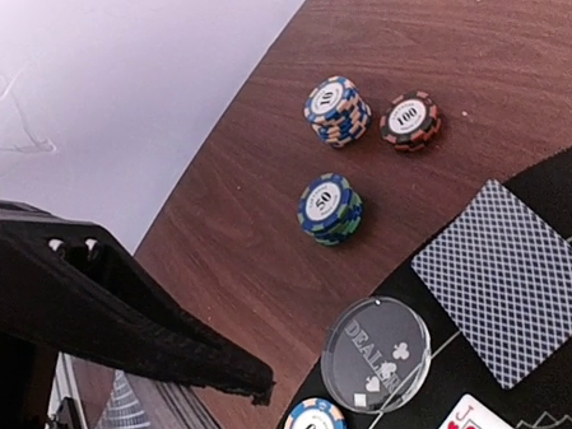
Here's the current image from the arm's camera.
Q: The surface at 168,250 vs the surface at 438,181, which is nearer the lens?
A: the surface at 438,181
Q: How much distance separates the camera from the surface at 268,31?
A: 0.495m
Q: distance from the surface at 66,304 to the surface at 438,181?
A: 0.208m
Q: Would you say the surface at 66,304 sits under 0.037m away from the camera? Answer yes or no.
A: no
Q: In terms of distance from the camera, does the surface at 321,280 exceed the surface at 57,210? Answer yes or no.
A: no
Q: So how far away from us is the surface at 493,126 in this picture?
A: 0.226m
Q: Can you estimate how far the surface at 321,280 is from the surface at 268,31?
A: 0.354m
